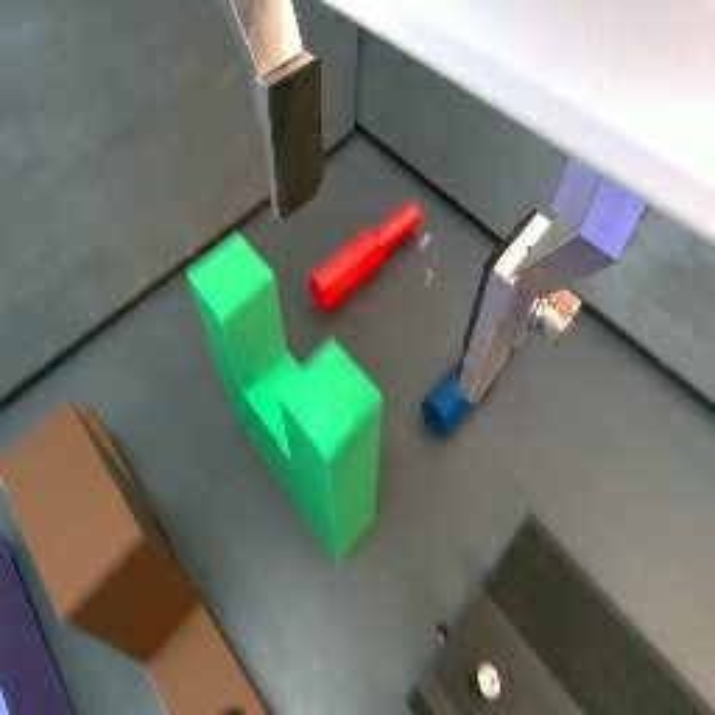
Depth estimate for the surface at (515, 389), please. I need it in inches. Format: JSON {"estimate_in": 11.4}
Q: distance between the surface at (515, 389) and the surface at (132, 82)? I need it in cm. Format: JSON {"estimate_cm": 31.5}
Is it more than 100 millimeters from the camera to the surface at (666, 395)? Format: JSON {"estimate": true}
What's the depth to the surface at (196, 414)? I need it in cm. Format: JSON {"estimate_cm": 28.6}
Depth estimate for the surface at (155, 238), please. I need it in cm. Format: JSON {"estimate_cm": 32.7}
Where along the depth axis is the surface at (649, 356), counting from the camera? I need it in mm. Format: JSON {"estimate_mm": 296}
